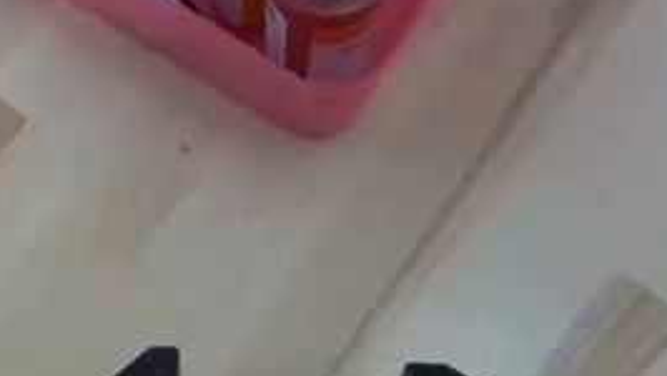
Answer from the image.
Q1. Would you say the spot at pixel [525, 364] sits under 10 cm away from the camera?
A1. no

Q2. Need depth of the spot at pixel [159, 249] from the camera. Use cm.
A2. That's 27.7 cm.

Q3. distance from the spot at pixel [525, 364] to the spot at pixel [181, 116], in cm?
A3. Somewhere around 14.6 cm.

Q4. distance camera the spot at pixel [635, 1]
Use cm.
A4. That's 31.7 cm.

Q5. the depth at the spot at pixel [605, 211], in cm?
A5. I'd say 29.3 cm.

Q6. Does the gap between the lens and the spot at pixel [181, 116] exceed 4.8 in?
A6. yes

